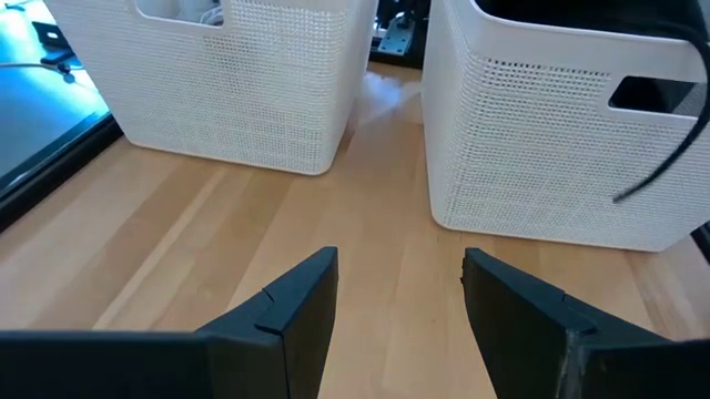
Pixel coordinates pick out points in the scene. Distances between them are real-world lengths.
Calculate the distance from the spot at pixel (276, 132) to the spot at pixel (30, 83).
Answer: Around 103.1 in.
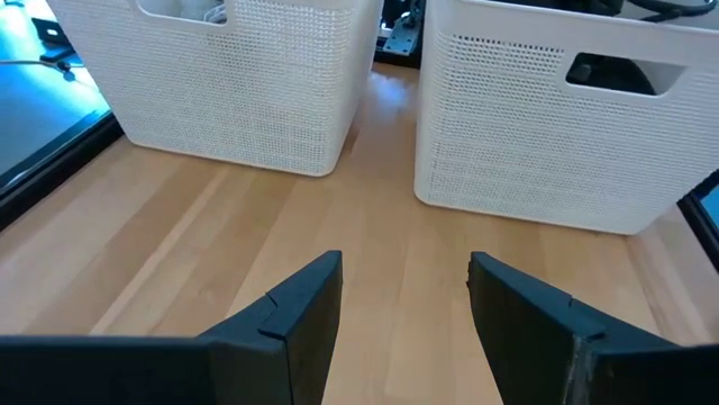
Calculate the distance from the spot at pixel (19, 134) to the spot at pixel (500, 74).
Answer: Around 92.5 in.
